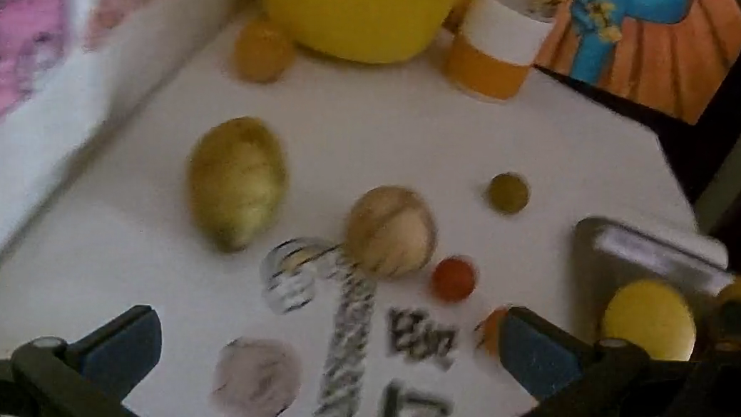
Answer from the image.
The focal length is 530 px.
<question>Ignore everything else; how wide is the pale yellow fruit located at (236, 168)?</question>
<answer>It measures about 0.056 m.</answer>
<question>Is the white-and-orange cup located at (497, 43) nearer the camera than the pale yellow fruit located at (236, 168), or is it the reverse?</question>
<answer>The nearer one is the pale yellow fruit.</answer>
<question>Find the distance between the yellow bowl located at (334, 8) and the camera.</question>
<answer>Maybe 0.397 m.</answer>
